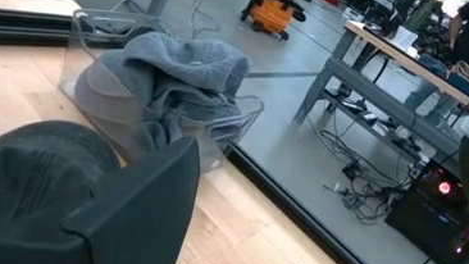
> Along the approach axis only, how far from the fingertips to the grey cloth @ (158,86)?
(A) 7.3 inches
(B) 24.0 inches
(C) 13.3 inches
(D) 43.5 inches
C
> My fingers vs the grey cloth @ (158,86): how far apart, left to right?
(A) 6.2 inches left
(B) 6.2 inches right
A
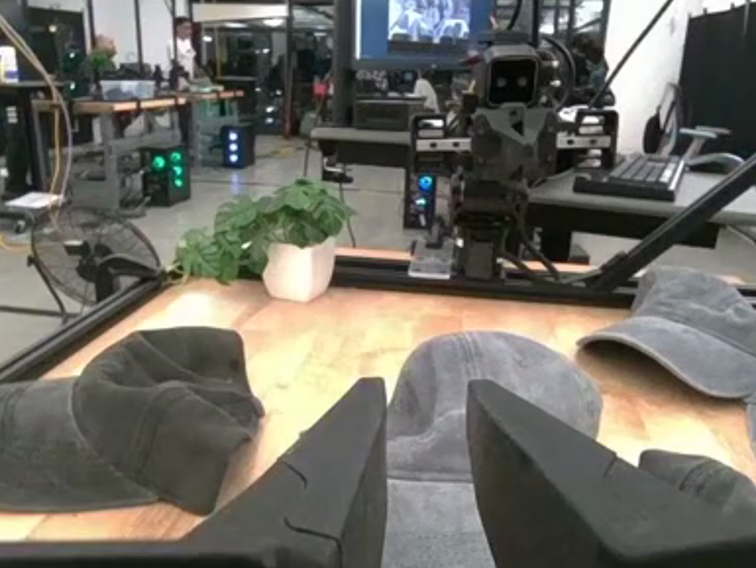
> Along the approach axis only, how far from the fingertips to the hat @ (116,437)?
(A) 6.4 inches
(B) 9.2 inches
B
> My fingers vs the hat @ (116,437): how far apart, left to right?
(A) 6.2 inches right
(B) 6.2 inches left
B
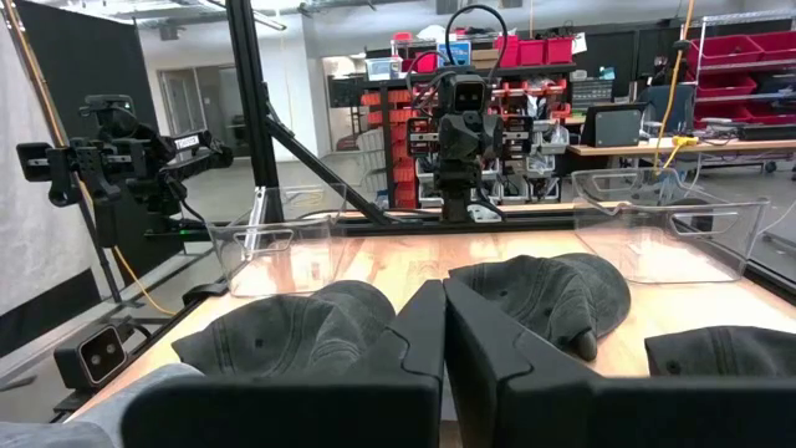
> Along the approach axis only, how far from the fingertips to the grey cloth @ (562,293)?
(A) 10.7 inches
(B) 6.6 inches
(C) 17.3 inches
A
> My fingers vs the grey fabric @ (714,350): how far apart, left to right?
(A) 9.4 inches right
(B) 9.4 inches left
A
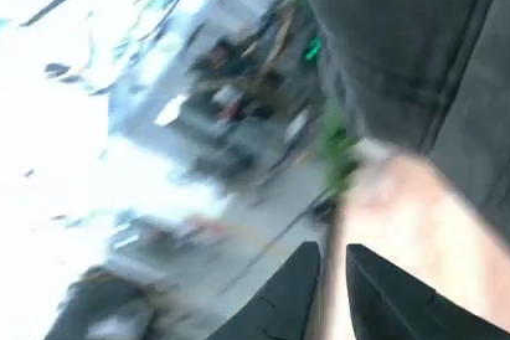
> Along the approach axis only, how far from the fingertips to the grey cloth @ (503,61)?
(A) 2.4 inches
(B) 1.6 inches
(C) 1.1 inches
A
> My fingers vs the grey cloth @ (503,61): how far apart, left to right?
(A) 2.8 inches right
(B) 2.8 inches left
A
